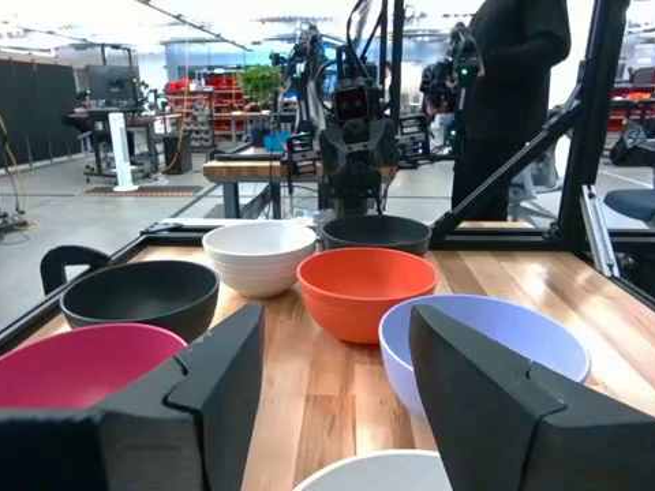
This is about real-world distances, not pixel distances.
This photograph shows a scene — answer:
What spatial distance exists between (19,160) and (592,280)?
17.939ft

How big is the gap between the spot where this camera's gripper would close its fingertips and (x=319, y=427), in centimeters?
27.4

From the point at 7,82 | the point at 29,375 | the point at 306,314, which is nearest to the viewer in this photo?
the point at 29,375

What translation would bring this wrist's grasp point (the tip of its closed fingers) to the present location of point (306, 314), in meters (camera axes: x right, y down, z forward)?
(-0.031, 0.064, 0.432)

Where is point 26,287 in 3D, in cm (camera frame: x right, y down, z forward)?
(-198.9, 27.5, 279.6)

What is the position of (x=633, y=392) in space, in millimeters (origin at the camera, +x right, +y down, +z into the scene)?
(271, 130, 400)

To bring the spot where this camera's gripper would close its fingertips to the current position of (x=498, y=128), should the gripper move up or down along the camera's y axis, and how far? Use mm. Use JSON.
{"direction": "up", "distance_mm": 337}

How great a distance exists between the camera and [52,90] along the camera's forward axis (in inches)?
193.24

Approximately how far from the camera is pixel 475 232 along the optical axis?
80.2 centimetres

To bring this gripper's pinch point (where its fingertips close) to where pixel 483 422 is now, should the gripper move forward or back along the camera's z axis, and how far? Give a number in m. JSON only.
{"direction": "back", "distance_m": 0.038}

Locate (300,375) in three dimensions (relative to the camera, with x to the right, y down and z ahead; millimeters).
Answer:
(-26, 124, 420)

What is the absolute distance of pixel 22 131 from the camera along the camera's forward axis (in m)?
4.56

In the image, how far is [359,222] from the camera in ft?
2.25

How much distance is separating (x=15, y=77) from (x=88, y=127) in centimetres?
82.1

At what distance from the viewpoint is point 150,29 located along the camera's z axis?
14.848 feet

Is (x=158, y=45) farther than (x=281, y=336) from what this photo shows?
Yes

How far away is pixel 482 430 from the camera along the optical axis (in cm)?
7.3

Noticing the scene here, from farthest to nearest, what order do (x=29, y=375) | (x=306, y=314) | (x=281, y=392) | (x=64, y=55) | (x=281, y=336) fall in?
1. (x=64, y=55)
2. (x=306, y=314)
3. (x=281, y=336)
4. (x=281, y=392)
5. (x=29, y=375)

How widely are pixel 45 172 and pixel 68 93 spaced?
1021mm

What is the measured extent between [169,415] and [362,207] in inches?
27.04

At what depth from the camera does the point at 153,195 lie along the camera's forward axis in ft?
15.70

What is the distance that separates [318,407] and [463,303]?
16.0 cm

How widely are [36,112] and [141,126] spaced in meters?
1.21

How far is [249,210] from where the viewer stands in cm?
225.3

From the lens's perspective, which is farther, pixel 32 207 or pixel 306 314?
pixel 32 207

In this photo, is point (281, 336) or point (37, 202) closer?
point (281, 336)

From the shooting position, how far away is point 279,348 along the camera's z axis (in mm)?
465
